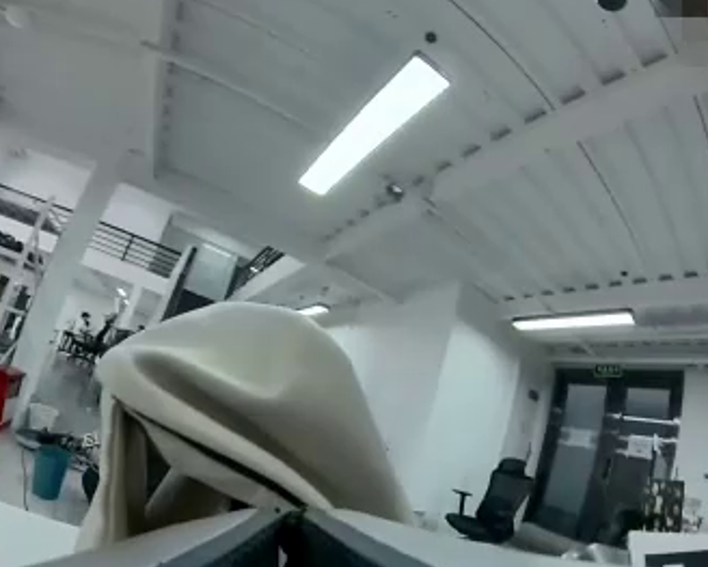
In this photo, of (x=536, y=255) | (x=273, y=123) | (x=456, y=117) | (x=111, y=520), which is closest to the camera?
(x=111, y=520)

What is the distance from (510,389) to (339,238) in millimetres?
2849

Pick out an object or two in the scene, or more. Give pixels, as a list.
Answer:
- backpack (238,391)

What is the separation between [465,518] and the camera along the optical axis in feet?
8.873

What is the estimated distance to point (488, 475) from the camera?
3.539 m

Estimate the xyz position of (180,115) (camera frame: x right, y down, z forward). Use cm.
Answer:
(-132.6, -143.3, 236.6)

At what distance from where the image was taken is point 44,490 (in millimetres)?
1078

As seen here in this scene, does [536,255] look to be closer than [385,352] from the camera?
Yes

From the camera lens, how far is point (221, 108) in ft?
7.449

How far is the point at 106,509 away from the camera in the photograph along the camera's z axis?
0.102 meters

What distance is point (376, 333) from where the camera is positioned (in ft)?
14.495

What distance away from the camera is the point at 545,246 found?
2.822 metres

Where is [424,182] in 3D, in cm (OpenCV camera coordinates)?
(53.6, -77.1, 254.6)

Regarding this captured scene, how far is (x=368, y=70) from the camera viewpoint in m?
1.821

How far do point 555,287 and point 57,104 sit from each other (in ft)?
16.747

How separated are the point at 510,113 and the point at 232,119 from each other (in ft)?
6.212

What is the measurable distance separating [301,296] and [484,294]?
2605 millimetres

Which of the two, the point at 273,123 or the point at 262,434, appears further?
the point at 273,123
